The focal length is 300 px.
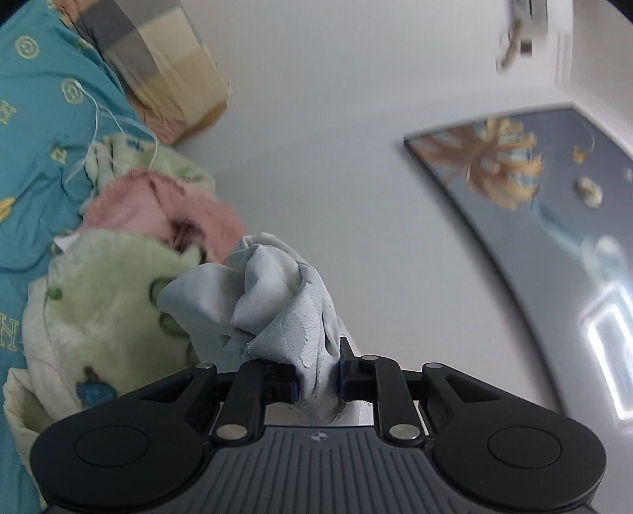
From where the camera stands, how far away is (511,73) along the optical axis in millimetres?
1025

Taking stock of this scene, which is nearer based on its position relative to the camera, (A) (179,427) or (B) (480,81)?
(A) (179,427)

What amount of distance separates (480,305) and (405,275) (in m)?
0.207

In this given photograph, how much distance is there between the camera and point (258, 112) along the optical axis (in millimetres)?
1070

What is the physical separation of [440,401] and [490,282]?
704 millimetres

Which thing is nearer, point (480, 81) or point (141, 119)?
point (141, 119)

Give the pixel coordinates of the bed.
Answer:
[35,99]

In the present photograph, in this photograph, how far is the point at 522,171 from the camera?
0.763m

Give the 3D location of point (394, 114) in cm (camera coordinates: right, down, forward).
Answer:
(32.2, -69.2, 110.3)

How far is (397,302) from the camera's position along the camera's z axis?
0.703 meters

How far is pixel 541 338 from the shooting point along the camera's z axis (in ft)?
1.706

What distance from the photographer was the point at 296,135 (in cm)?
120.5

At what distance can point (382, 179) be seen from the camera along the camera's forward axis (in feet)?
3.026

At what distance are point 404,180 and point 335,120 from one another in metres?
0.518

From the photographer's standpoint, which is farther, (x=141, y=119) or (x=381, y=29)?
(x=381, y=29)

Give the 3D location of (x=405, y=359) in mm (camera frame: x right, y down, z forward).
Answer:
(194, 189, 627)

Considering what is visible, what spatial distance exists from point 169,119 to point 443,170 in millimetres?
883

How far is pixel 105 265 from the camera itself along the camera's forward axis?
0.295 meters
